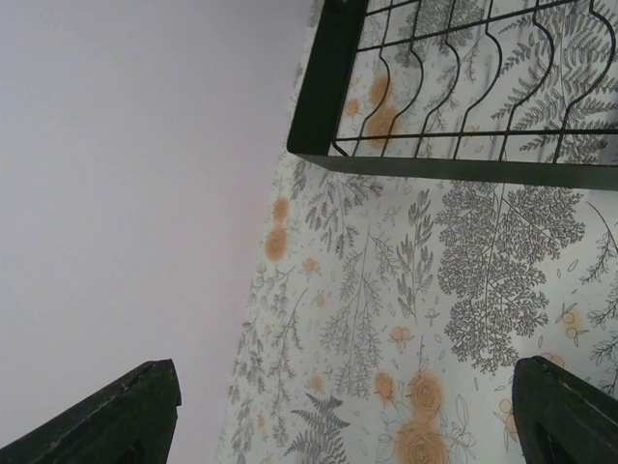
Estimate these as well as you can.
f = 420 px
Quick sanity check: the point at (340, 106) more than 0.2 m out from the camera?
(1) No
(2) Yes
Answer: (2)
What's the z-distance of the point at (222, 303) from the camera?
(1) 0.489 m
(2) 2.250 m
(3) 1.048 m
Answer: (1)
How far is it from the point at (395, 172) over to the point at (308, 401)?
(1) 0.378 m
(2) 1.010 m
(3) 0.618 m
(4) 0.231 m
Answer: (4)
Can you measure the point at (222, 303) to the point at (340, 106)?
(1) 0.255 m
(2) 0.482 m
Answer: (1)
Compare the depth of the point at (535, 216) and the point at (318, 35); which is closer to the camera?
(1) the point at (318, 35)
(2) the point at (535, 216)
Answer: (2)
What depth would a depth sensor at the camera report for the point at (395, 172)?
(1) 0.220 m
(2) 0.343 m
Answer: (2)
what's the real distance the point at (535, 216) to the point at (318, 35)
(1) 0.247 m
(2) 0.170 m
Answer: (1)
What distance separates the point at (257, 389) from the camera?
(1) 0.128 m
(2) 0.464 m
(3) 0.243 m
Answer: (2)
